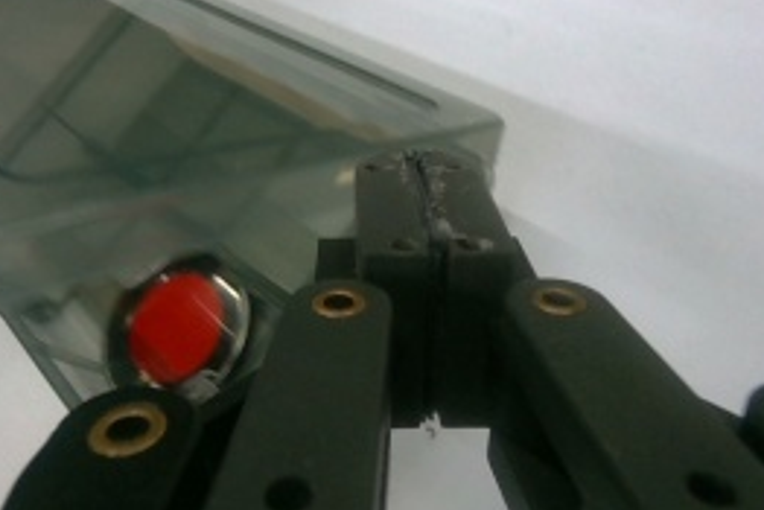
Q1. What's the red disc at (176,313)'s width? Answer in centimeters.
A1. 3.8 centimeters.

Q2. If I'm looking through this camera, how far away is the red disc at (176,313)? Answer in centimeters.
A2. 23.0 centimeters.

